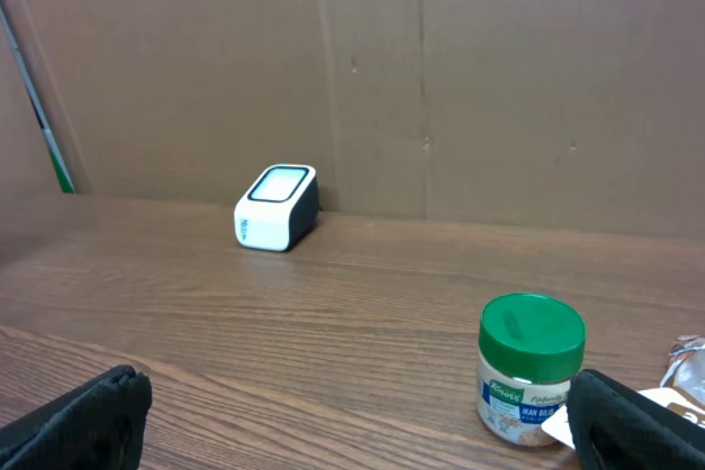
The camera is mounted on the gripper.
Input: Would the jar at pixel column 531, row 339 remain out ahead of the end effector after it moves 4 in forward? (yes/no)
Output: yes
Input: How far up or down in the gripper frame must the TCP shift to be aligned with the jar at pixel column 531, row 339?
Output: down: 9.7 cm
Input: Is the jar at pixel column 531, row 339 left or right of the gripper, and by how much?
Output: right: 10.1 cm
